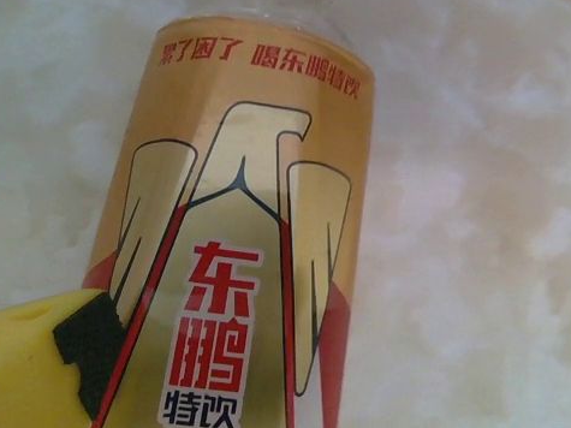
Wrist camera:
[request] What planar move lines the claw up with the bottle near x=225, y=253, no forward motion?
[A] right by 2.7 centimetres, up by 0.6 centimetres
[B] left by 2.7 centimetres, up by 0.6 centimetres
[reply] [B]
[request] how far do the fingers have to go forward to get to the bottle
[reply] 1.2 centimetres.
